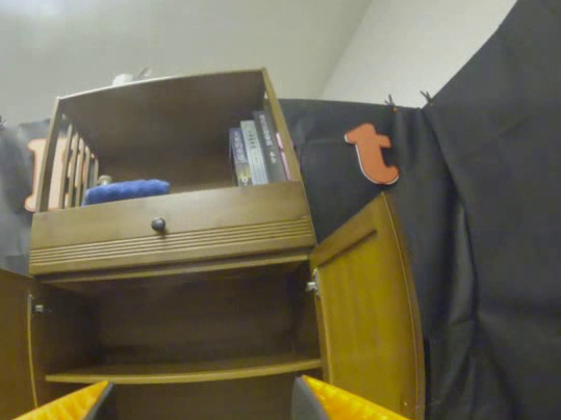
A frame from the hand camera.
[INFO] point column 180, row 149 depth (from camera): 42.9 in
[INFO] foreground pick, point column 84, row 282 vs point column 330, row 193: point column 84, row 282
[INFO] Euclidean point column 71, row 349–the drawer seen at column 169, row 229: 15.9 in
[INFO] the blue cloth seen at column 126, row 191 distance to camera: 24.6 in
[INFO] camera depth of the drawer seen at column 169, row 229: 23.0 in
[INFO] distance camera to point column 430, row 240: 43.5 in
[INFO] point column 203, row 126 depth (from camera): 40.2 in
